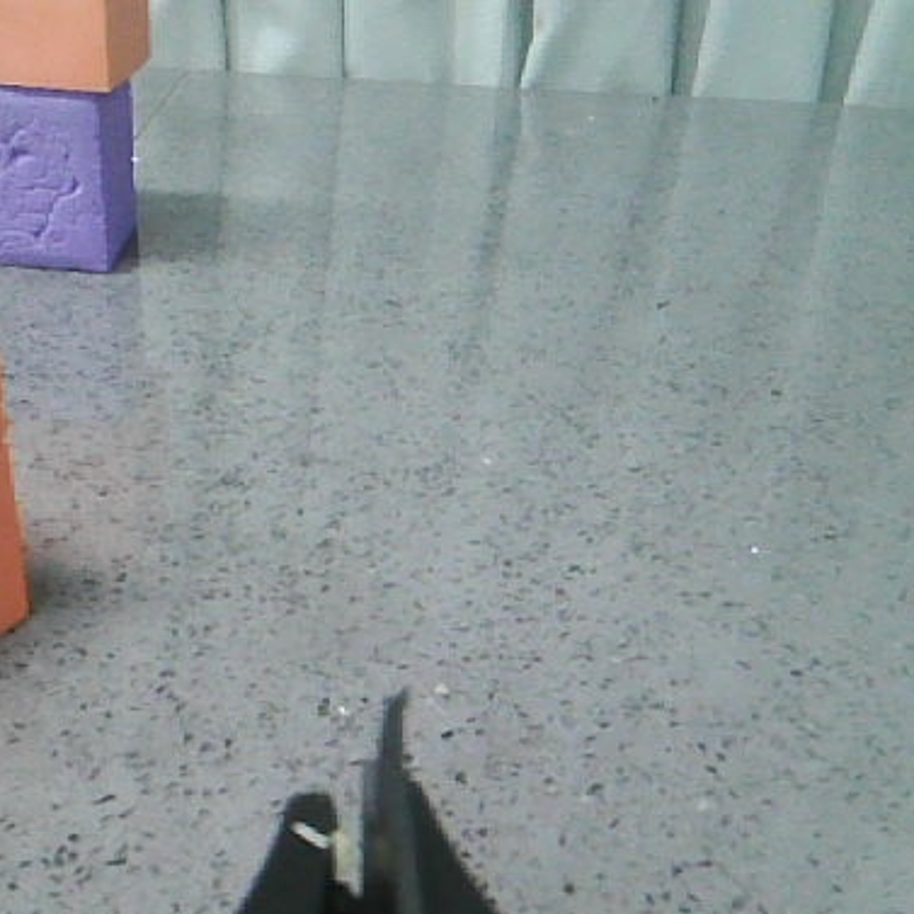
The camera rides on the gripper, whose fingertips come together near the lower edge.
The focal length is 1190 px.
In the direction the gripper is pointing, how far off is the pebbly block @ [30, 163]?
Answer: Approximately 31.7 cm.
In the tool frame, what is the left/right and up/down move toward the pebbly block @ [30, 163]?
Answer: Left: 10.6 cm, up: 5.3 cm.
